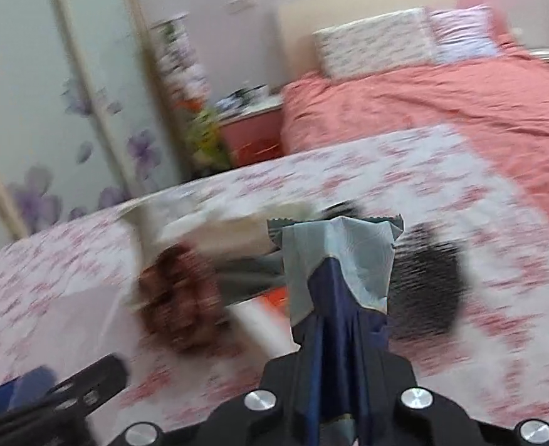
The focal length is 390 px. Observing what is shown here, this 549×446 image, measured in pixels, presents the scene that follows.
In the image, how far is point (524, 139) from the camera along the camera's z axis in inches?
38.16

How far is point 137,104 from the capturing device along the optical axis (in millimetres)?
2152

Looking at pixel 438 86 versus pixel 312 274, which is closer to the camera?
pixel 312 274

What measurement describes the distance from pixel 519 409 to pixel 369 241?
14.1 cm

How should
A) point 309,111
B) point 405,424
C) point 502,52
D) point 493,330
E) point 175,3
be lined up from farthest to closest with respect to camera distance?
point 175,3 → point 502,52 → point 309,111 → point 493,330 → point 405,424

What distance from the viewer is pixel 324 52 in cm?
208.9

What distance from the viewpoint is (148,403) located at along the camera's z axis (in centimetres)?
26.0

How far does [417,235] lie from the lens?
0.290 meters

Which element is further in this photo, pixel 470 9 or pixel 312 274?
pixel 470 9

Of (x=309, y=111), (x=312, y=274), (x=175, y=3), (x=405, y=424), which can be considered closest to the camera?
(x=405, y=424)

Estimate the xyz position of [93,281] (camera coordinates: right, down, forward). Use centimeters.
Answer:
(-23.3, 7.1, 44.9)

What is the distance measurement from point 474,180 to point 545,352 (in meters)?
0.241

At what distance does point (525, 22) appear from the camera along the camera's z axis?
2.028m

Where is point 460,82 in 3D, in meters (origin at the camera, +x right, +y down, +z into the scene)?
(0.867, -0.685, 1.602)

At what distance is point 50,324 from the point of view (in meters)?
0.396

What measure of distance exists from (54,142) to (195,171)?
4.484ft

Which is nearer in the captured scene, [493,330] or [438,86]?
[493,330]

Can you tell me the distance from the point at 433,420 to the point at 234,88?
2607mm

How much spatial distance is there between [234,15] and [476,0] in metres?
1.575

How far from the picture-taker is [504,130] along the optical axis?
106.2cm

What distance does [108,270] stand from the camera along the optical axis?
1.505ft

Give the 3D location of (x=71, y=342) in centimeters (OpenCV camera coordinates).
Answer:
(-22.0, 12.1, 35.4)

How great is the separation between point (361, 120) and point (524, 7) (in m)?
1.848
